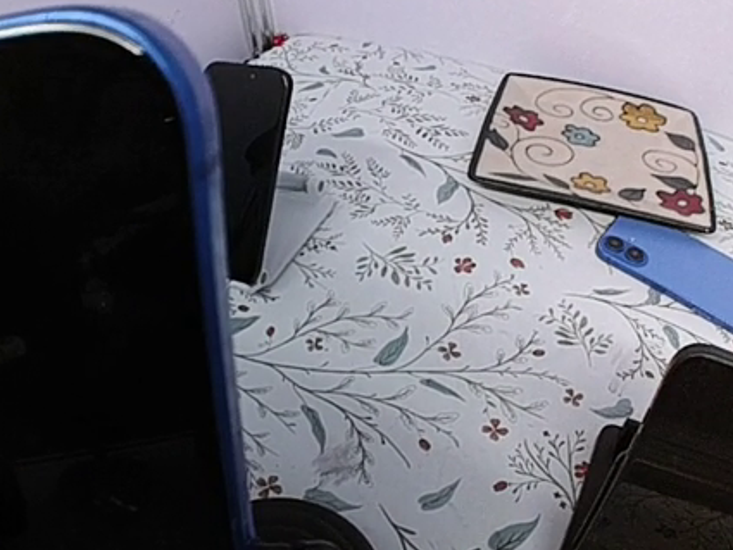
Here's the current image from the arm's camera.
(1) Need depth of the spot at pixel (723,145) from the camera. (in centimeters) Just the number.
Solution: 53.0
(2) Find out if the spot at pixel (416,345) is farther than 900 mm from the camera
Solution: no
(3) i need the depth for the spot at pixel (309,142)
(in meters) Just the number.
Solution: 0.556
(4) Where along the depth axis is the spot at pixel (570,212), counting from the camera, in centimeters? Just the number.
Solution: 45.8
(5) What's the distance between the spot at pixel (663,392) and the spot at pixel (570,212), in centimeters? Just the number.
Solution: 30.1
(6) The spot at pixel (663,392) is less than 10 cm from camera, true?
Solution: no
